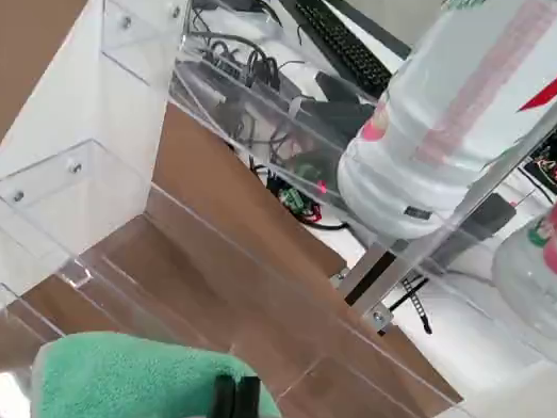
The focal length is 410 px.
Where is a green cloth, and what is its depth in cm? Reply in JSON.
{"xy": [135, 392], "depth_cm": 15.1}
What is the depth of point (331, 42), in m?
0.86
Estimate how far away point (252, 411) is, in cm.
12.4
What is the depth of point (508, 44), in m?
0.14
